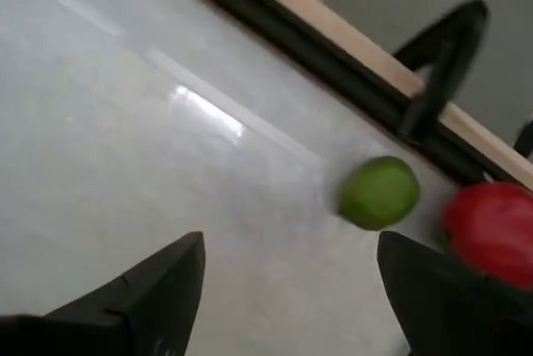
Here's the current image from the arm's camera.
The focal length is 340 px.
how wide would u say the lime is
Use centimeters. It's about 5.4 centimetres across.
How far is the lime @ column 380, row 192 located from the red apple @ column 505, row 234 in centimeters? Around 7.1 centimetres.
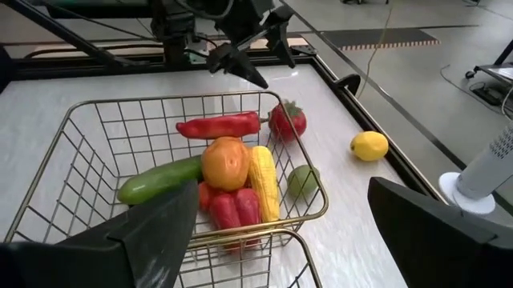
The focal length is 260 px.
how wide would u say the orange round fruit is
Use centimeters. It's about 6.1 centimetres across.
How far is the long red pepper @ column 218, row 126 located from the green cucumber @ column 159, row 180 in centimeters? Around 10.8 centimetres.
